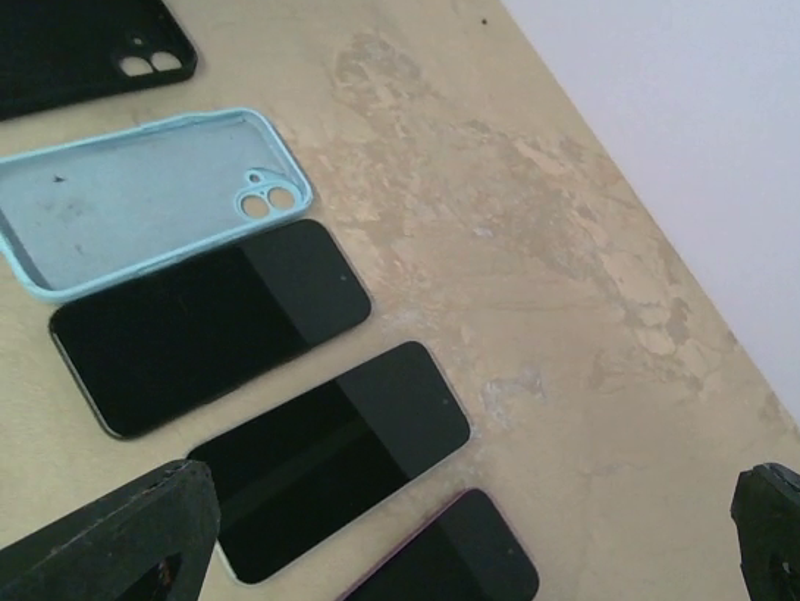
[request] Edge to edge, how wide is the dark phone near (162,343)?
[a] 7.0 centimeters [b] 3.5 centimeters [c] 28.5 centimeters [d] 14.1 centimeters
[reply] a
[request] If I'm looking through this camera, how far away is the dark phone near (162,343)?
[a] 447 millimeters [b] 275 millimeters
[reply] b
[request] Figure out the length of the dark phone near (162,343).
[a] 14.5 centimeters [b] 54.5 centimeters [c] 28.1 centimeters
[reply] a
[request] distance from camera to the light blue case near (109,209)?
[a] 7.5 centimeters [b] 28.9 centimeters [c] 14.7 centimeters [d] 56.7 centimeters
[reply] b
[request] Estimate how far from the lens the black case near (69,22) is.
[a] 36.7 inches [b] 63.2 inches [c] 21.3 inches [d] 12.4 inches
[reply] d
